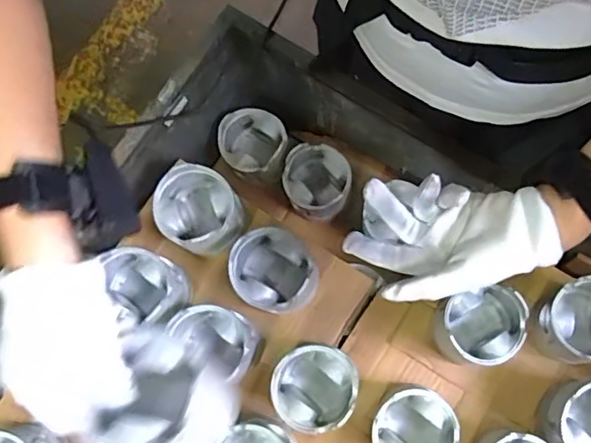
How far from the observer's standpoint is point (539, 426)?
23.33 inches

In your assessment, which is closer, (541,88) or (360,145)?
(541,88)

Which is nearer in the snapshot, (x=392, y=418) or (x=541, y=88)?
(x=541, y=88)

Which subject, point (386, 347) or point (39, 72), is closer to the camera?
point (39, 72)

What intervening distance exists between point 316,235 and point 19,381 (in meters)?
0.472

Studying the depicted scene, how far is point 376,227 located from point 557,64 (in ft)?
1.133

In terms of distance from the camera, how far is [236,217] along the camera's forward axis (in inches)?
25.57

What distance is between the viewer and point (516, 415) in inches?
23.67

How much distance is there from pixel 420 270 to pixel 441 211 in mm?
56

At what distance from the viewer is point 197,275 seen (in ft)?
2.270

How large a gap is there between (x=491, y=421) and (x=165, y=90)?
55.0 cm

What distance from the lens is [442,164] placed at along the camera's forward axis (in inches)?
25.28

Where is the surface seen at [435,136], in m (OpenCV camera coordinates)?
(0.160, -0.097, 0.602)

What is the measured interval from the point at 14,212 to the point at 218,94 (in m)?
0.415

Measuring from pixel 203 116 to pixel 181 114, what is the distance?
5.7 centimetres

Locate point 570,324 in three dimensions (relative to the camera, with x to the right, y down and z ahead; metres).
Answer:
(0.302, 0.114, 0.554)

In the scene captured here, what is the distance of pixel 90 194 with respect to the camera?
0.406 m

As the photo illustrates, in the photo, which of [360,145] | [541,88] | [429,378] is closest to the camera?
[541,88]

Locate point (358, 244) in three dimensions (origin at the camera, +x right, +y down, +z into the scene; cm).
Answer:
(5.8, 2.1, 48.6)

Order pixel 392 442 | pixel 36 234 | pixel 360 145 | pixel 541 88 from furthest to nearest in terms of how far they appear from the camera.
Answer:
pixel 360 145 → pixel 392 442 → pixel 541 88 → pixel 36 234

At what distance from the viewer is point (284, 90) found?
2.520 ft

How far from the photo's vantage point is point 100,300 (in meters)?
0.414

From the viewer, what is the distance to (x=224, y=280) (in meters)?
0.695
